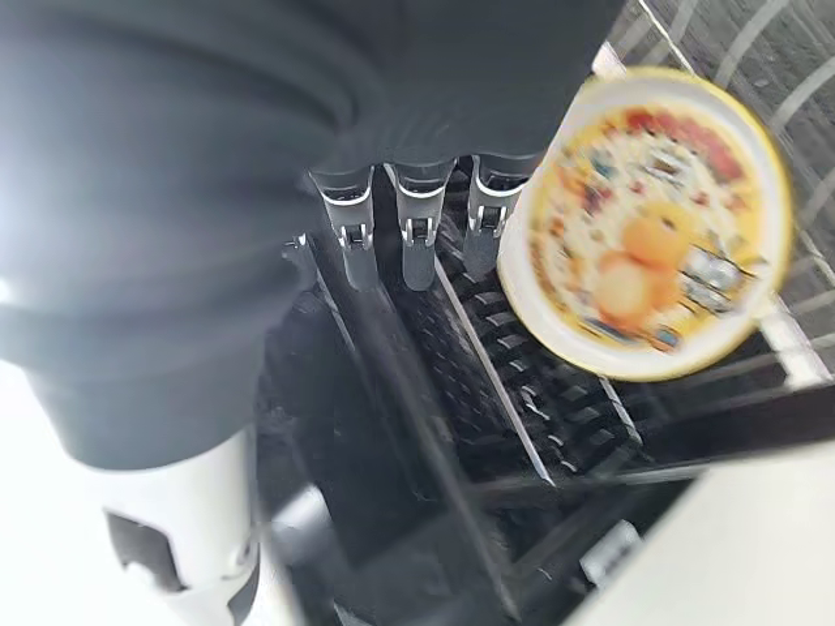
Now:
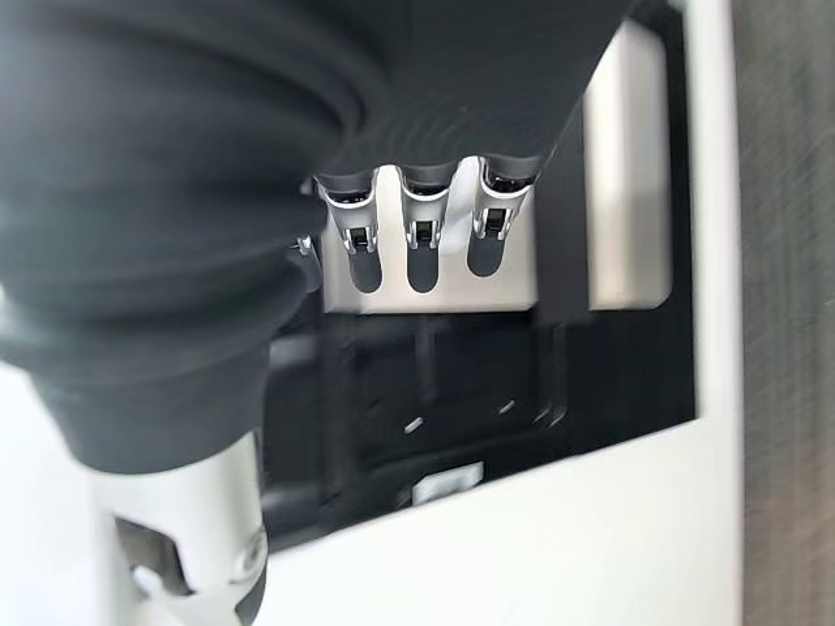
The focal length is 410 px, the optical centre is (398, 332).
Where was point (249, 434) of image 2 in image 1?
on the gripper
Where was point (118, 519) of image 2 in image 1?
on the gripper
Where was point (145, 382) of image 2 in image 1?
on the gripper
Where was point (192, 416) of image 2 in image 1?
on the gripper
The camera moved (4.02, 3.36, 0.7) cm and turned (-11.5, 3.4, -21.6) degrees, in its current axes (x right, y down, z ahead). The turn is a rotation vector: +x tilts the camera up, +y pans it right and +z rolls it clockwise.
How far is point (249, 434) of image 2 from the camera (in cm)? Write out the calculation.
Match in image 1: it moves with the camera, so can't triangulate
Estimated depth ≈ 8.2 cm
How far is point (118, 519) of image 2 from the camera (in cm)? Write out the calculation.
Match in image 1: it moves with the camera, so can't triangulate
Estimated depth ≈ 7.4 cm
